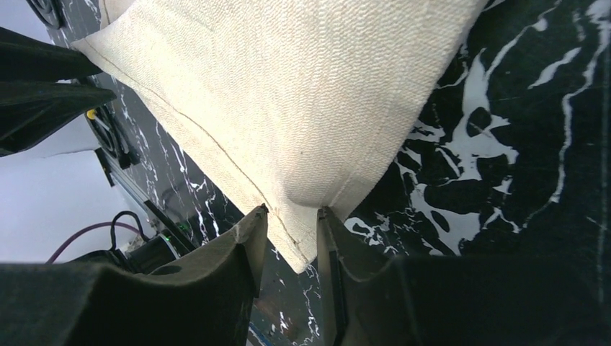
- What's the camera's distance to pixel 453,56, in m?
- 0.090 m.
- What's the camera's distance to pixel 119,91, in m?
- 0.343 m.
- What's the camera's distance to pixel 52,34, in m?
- 0.448 m.
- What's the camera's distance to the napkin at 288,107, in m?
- 0.139 m.
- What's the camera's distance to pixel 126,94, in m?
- 0.331 m.
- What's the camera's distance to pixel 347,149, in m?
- 0.127 m.
